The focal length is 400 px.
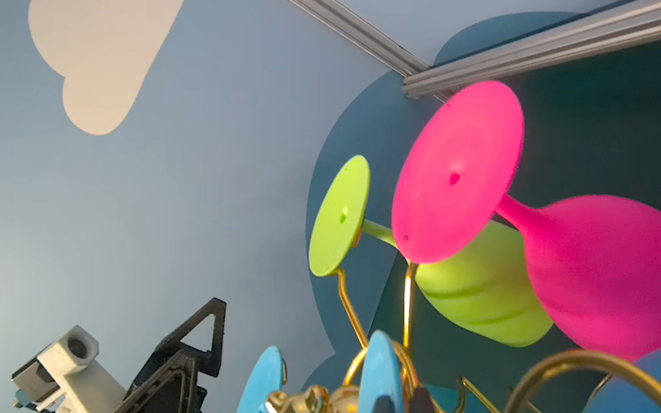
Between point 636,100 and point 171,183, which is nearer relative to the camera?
point 636,100

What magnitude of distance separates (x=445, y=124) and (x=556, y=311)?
10.4 centimetres

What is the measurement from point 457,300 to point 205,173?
55.6cm

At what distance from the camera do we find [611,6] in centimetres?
40.4

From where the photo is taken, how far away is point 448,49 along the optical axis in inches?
26.59

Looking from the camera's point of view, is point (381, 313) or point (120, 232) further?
point (381, 313)

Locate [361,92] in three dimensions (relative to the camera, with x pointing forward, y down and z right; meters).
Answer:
(0.779, -0.215, 0.066)

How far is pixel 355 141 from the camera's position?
0.79 meters

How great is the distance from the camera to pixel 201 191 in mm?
721

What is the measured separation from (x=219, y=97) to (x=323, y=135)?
19.0cm

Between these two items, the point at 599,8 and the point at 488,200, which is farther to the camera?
the point at 599,8

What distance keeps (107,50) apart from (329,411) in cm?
66.7

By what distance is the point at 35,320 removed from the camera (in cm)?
67.9

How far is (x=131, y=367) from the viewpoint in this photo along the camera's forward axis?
0.73 metres

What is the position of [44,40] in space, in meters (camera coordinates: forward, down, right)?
(0.633, -0.226, -0.403)

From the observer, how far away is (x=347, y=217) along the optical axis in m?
0.25

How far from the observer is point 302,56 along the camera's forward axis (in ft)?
2.42

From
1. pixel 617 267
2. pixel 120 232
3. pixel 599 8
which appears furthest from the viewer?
pixel 120 232

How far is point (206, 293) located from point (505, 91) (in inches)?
27.08

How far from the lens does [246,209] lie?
74.6 centimetres

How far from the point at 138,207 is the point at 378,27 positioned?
0.50m

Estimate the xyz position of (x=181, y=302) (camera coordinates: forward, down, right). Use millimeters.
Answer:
(734, 149, -246)

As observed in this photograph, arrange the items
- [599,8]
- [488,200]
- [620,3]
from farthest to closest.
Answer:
[599,8] > [620,3] > [488,200]
